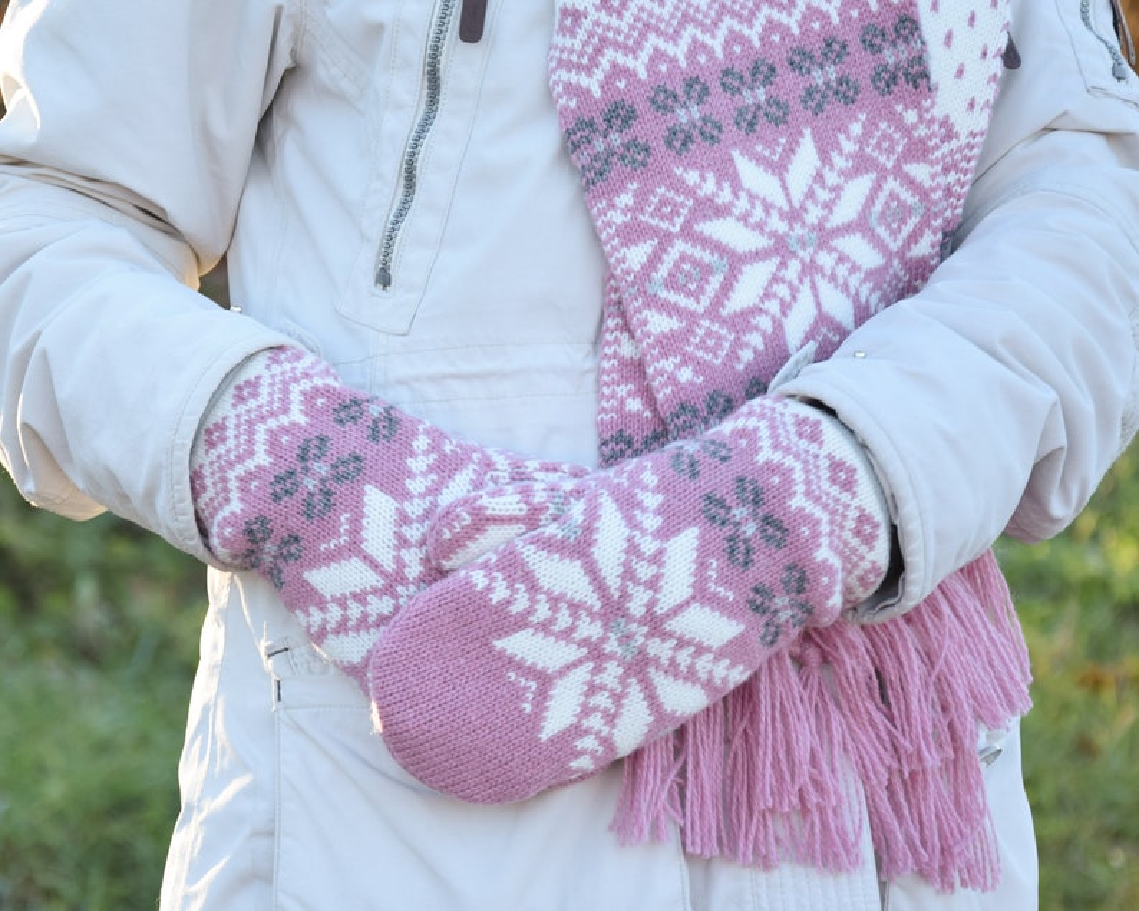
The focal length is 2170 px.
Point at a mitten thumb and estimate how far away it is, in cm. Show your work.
Location: (497, 520)
Edges: (428, 547), (577, 485)
Size in pixels = √((577 - 428)² + (547 - 485)²) = 161 px
True size ≈ 6.3 cm
Depth = focal length · true size / size in pixels = 2170 · 6.3 / 161 = 84.9 cm
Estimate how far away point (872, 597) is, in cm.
87.8
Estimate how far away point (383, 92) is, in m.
0.91
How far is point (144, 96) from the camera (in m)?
0.93
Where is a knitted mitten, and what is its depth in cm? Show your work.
Location: (623, 600)
Edges: (386, 733), (868, 466)
Size in pixels = √((868 - 386)² + (733 - 466)²) = 551 px
True size ≈ 21.2 cm
Depth = focal length · true size / size in pixels = 2170 · 21.2 / 551 = 83.5 cm
